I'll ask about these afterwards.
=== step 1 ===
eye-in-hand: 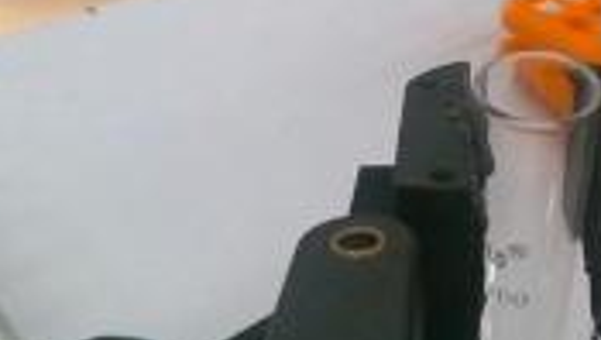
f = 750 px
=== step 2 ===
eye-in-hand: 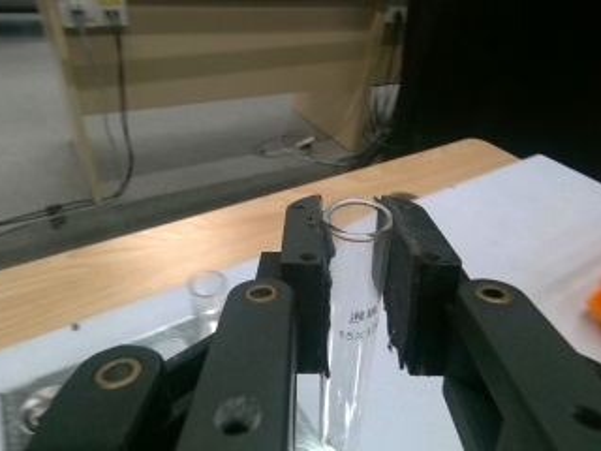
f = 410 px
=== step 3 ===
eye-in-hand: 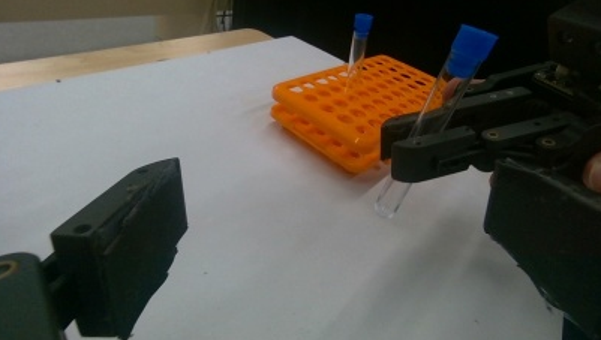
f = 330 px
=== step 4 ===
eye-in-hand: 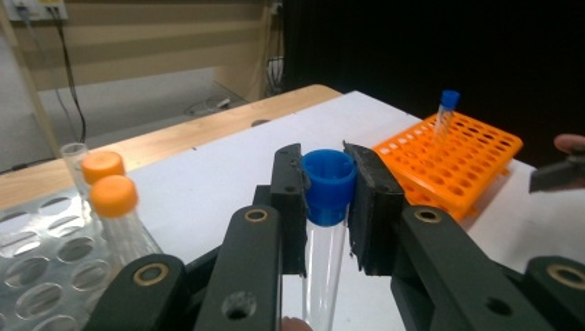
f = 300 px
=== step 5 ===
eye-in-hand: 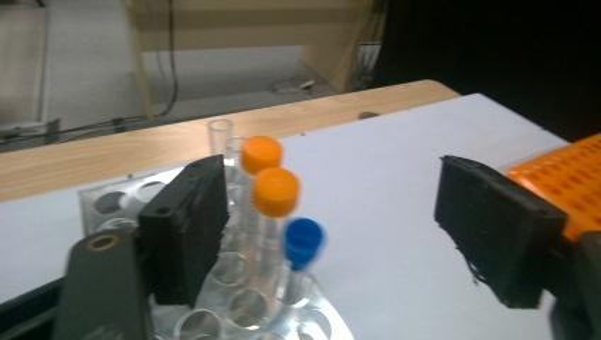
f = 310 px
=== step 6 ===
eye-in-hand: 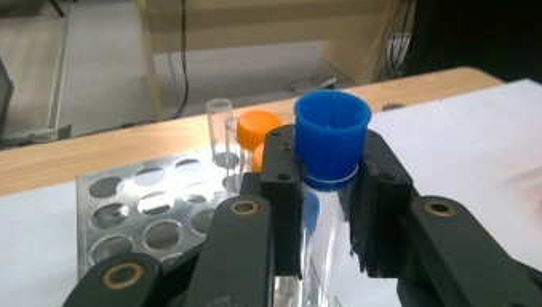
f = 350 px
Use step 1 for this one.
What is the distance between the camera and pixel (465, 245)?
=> ~3.1 inches
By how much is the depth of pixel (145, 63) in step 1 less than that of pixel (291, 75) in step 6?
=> 68.0 inches
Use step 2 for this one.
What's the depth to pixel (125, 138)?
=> ~57.8 inches
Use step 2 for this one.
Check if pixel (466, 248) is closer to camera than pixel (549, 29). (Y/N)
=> Y
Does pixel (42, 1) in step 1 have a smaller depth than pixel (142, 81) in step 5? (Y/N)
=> Y
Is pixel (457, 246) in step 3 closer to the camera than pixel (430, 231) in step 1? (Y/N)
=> N
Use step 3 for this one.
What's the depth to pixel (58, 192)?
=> ~9.3 inches
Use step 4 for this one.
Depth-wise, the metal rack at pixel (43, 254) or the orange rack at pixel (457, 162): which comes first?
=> the metal rack
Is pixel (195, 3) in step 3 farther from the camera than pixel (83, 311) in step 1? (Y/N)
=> Y
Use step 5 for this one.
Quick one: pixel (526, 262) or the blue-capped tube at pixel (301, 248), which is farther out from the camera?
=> the blue-capped tube at pixel (301, 248)
